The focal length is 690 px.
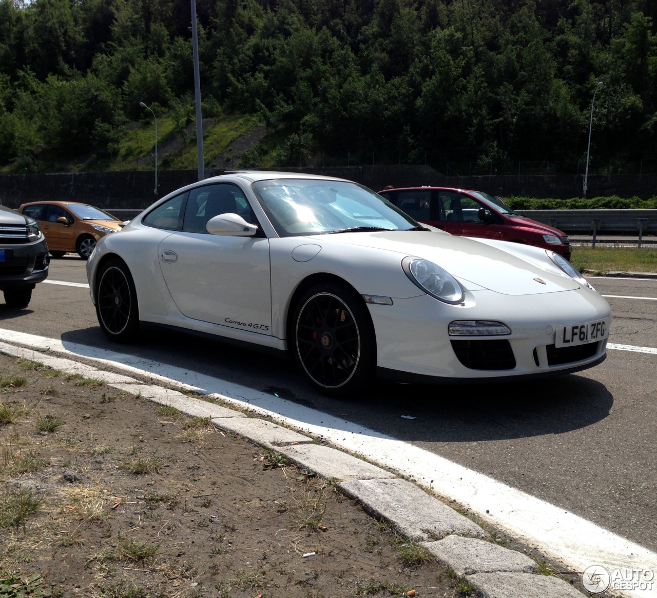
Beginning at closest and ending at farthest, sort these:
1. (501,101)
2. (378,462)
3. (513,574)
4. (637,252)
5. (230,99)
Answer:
(513,574) → (378,462) → (637,252) → (501,101) → (230,99)

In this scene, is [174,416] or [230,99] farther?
[230,99]

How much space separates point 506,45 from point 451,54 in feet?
22.8

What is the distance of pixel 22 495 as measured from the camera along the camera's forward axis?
2.67m

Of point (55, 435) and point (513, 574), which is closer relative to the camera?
point (513, 574)

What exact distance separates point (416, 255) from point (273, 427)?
1.42 meters

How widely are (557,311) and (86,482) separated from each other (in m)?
2.80

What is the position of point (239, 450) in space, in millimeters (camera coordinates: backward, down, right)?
(-3283, 718, -419)

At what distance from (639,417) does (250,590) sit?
2876 millimetres

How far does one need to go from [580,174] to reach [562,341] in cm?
4977

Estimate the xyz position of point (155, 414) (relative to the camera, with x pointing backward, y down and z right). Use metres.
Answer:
(-3.82, 0.64, -0.95)

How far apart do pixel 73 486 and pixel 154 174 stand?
56.7m

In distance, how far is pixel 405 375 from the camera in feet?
13.3

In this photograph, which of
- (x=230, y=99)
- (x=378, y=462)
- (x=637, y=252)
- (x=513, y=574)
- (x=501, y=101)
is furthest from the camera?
(x=230, y=99)

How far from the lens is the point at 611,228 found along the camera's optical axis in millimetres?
19828

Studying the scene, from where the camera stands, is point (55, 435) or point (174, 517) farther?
point (55, 435)

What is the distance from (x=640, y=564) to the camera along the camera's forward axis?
7.95 ft

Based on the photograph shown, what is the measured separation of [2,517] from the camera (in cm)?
249

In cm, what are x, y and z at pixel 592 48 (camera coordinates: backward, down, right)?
(-6994, -2525, 2659)

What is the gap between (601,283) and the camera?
10977 mm

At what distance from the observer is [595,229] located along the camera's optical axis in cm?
1852

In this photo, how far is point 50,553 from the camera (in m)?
2.30

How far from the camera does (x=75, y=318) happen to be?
7523 millimetres
